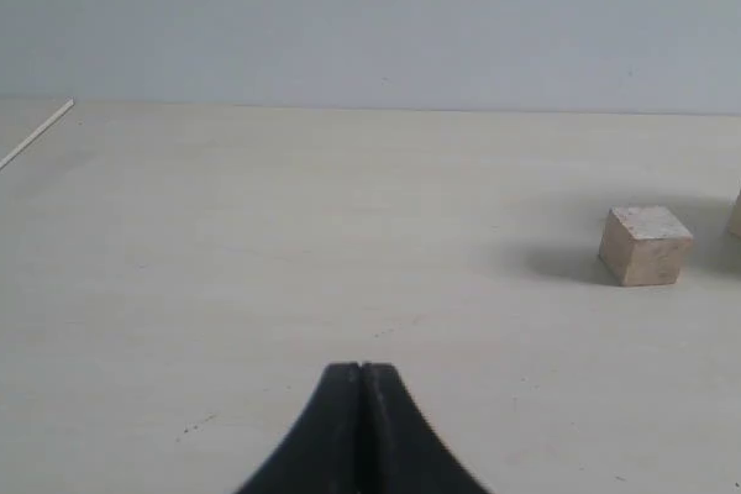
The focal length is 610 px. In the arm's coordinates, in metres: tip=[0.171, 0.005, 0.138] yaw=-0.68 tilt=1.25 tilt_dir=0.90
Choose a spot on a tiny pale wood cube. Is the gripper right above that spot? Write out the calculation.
Tiny pale wood cube: pixel (646, 243)
Spot straight below the gripper: below the picture
Offset right in the picture ≈ 0.180 m
Offset up in the picture ≈ 0.240 m
Picture right, in the arm's axes = (cos(yaw), sin(yaw)) = (cos(-0.68), sin(-0.68)) = (0.778, -0.629)
Picture up, in the arm's axes = (-sin(yaw), cos(yaw)) = (0.629, 0.778)
Move = offset right × picture right + offset up × picture up = 0.180 × (0.778, -0.629) + 0.240 × (0.629, 0.778) = (0.291, 0.073) m
Target = tip + move = (0.171, 0.005) + (0.291, 0.073) = (0.462, 0.078) m
Length of the move = √(0.291² + 0.073²) = 0.300 m
Lined up (within 0.02 m)? 0.300 ≥ 0.02, so no
